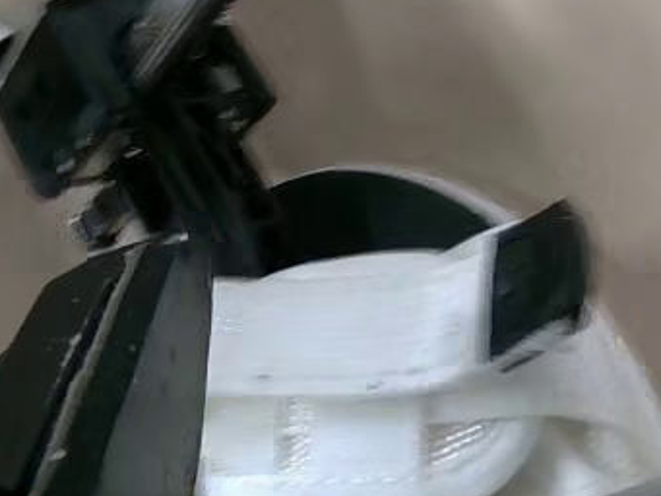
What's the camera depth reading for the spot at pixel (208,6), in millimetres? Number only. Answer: 154
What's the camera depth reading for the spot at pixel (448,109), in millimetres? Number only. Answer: 197
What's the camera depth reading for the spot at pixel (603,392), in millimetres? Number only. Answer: 125
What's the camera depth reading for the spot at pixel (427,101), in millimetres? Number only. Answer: 201
